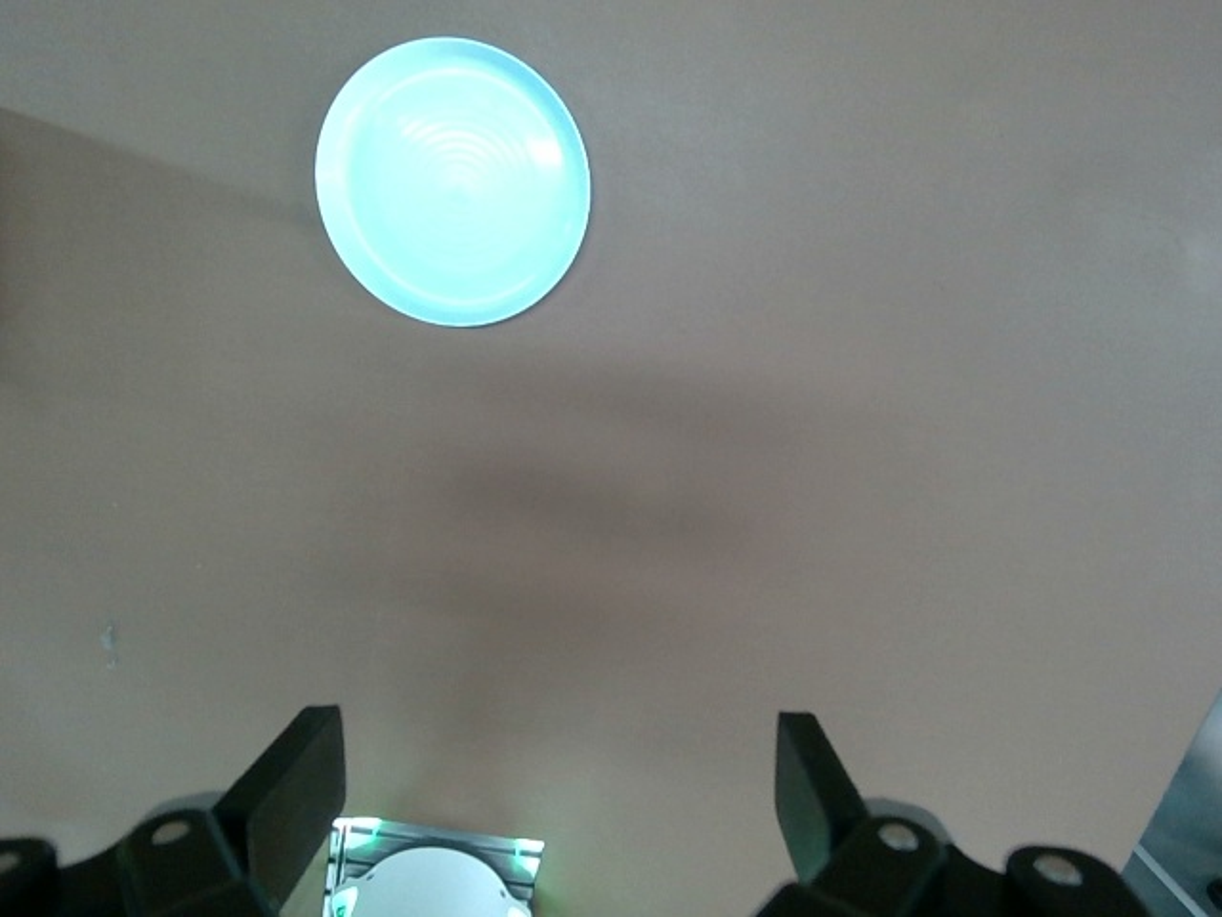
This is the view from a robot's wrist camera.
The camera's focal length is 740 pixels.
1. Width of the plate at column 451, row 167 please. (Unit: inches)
7.4 inches
